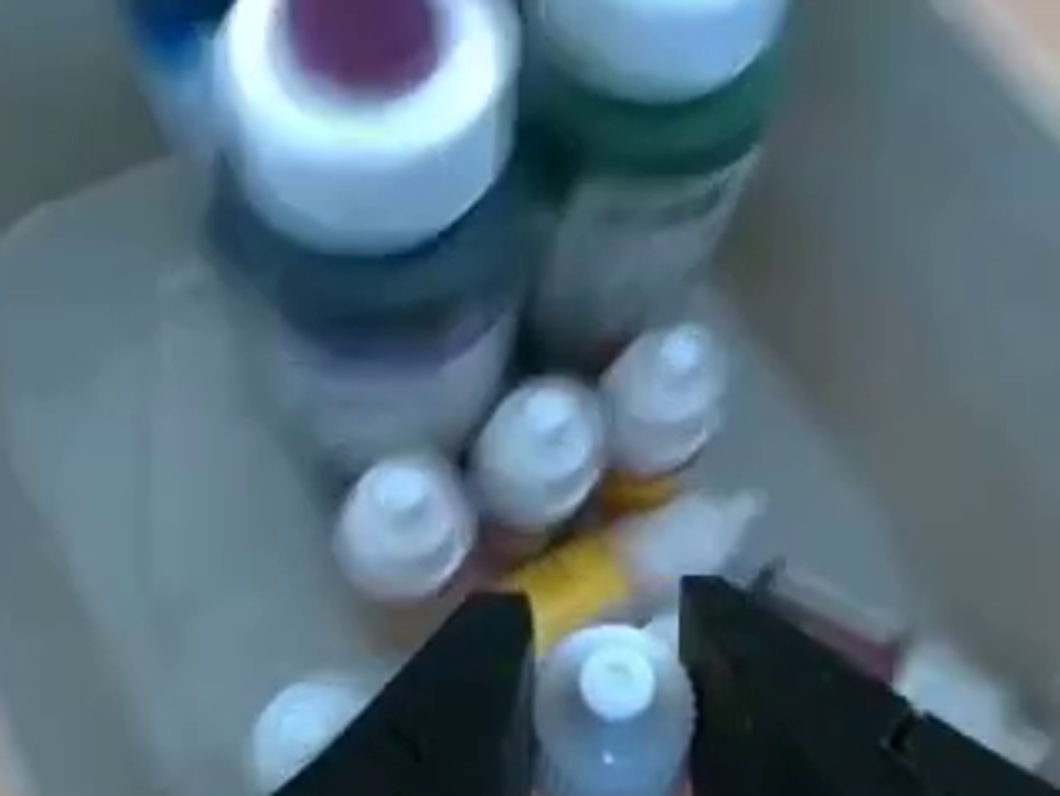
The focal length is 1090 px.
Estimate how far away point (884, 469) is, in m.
0.186
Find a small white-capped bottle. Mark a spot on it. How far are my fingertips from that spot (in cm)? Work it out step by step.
Where the fingertips would meet: at (602, 616), depth ≈ 10.9 cm
Small white-capped bottle: at (667, 382), depth ≈ 15.2 cm
Forward = object depth - fingertip depth = 15.2 - 10.9 = 4.3 cm
Right of the fingertips ≈ 1.3 cm
Down from the fingertips ≈ -2.5 cm
Straight-line distance = sqrt(forward^2 + right^2 + down^2) = sqrt(4.3^2 + 1.3^2 + (-2.5)^2) = 5.1 cm
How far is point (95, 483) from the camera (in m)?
0.186
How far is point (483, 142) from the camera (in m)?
0.108
